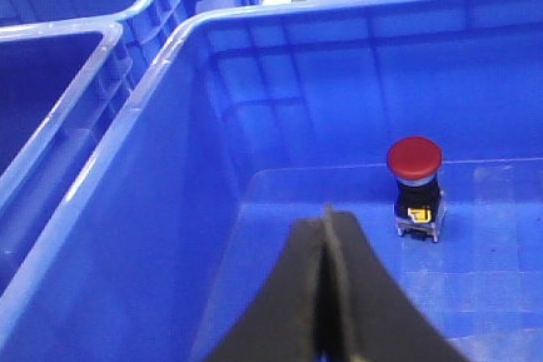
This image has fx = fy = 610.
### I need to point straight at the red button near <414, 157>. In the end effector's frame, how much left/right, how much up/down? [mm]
Right 66 mm; down 121 mm.

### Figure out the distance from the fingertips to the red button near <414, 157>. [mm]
320 mm.

